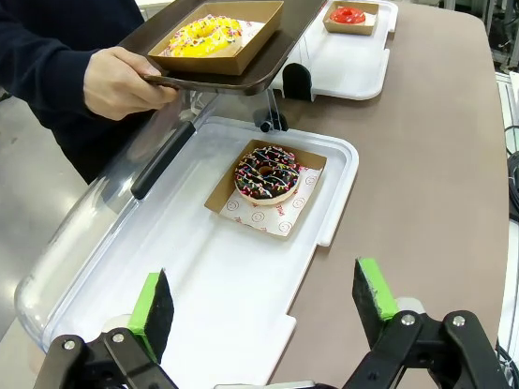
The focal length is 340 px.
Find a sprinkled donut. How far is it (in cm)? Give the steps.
Pixel: (267, 173)
Opposite edges: (235, 175), (299, 175)
Size in the image = 299 - 235 = 64 px
Real size: about 9.1 cm
Distance from the camera = focal length * real size / size in the image = 340 * 9.1 / 64 = 48.3 cm
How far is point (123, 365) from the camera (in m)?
0.077
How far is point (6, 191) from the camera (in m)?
2.016
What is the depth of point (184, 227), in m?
0.484
